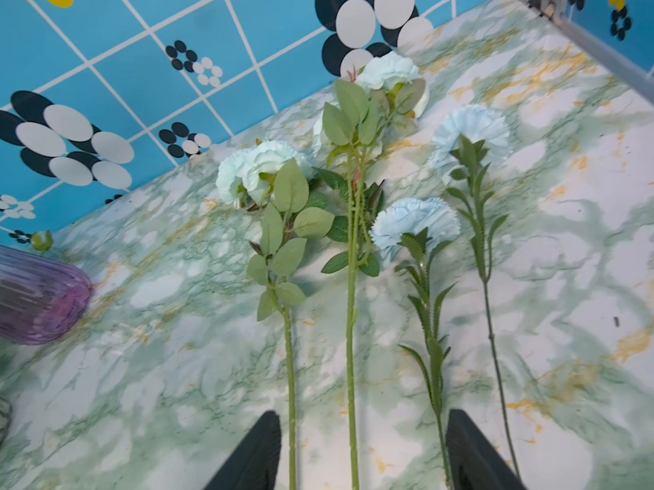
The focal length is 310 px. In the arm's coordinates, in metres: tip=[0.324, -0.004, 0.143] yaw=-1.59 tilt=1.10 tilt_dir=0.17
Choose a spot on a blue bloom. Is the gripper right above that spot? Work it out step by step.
Blue bloom: pixel (412, 214)
Where the gripper would land: (428, 455)
Gap right in the image ≈ 0.016 m, ignoring height (the point only appears left of the landing spot because of the viewpoint)
Gap up in the image ≈ 0.139 m
Image right, in the arm's axes = (cos(yaw), sin(yaw)) = (cos(-1.59), sin(-1.59)) = (-0.019, -1.000)
Image up, in the arm's axes = (-sin(yaw), cos(yaw)) = (1.000, -0.019)
Move = gap right · image right + gap up · image up = 0.016 · (-0.019, -1.000) + 0.139 · (1.000, -0.019) = (0.139, -0.019) m
Target = tip + move = (0.324, -0.004) + (0.139, -0.019) = (0.463, -0.023) m
Distance to move = √(0.139² + (-0.019)²) = 0.140 m
Lined up (within 0.02 m)? 0.140 ≥ 0.02, so no
